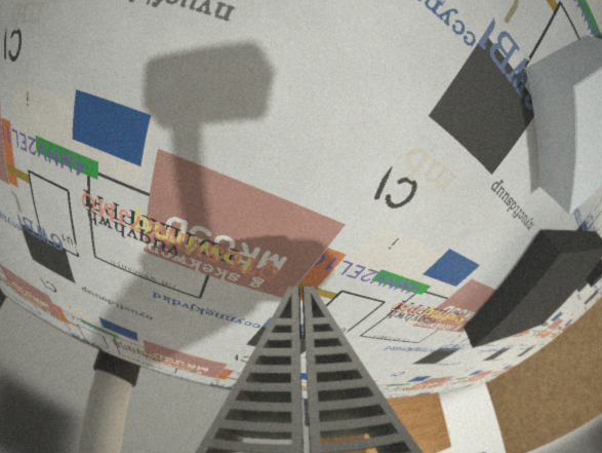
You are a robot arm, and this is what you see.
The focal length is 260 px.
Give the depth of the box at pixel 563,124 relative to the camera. 7.2 centimetres.
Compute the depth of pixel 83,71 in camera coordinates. 7.4 centimetres.
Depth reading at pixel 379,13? 7.2 centimetres.
